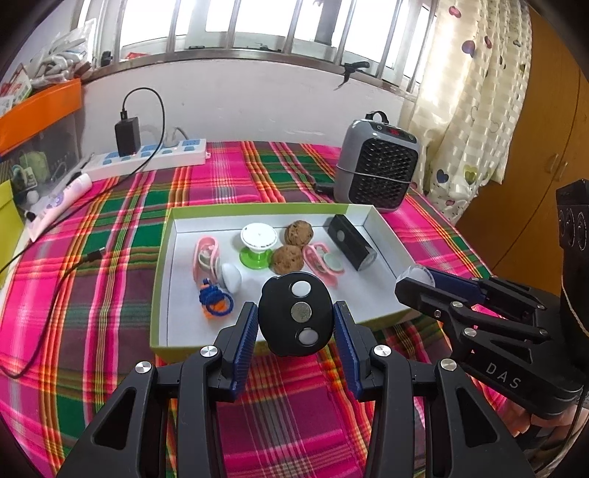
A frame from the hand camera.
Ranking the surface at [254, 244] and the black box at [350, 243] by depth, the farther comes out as the black box at [350, 243].
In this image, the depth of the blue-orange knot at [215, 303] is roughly 166 mm.
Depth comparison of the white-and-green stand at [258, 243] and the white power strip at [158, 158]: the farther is the white power strip.
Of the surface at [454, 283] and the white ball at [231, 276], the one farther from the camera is the white ball at [231, 276].
